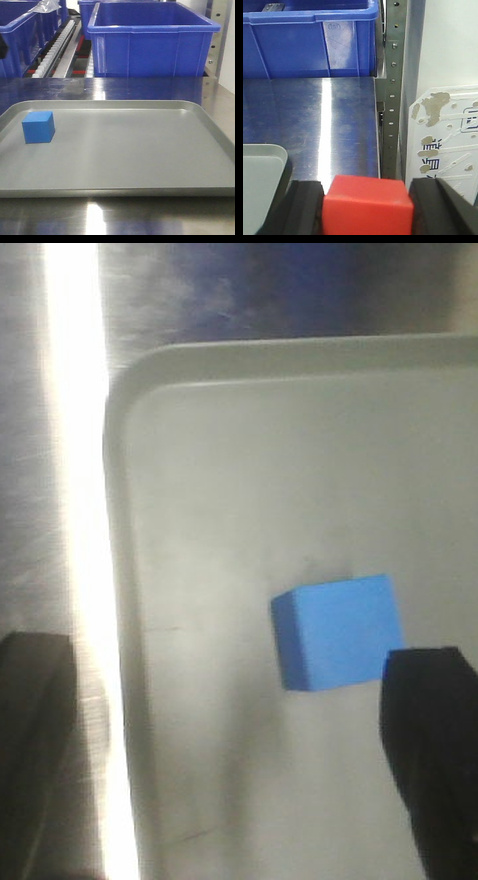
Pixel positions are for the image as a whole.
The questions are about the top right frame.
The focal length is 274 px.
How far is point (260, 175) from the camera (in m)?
0.377
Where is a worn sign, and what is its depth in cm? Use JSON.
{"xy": [455, 138], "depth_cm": 97.0}
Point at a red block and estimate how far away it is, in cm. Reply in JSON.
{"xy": [368, 219], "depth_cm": 9.4}
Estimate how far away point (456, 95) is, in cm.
87.9
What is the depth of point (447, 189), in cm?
9.7
